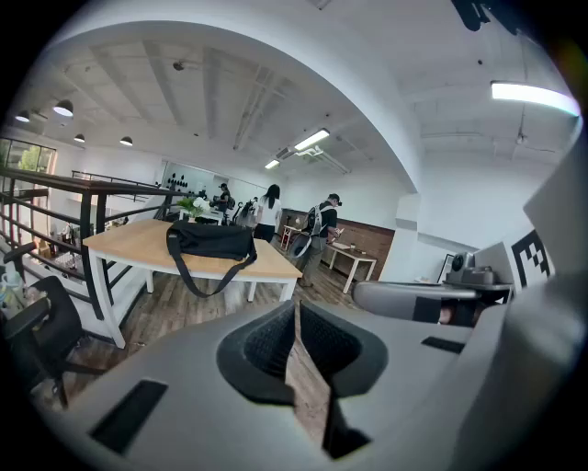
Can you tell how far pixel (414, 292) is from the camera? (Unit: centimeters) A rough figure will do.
About 7 cm
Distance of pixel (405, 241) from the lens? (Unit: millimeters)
About 2126 mm
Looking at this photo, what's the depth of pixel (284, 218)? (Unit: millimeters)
About 5817 mm
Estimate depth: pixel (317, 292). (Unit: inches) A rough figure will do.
About 87 in
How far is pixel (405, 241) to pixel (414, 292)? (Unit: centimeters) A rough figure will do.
About 282 cm
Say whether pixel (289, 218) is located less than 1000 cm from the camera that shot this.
Yes
